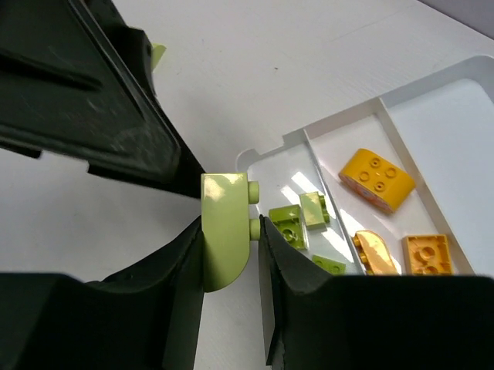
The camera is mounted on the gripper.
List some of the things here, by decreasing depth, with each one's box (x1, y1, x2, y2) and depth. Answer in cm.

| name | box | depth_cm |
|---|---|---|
| white plastic tray | [237, 56, 494, 276] | 30.4 |
| green toy block | [269, 205, 306, 250] | 30.2 |
| yellow toy block | [339, 149, 415, 213] | 26.8 |
| yellow toy block | [403, 234, 453, 275] | 26.4 |
| yellow toy block | [353, 230, 398, 274] | 26.3 |

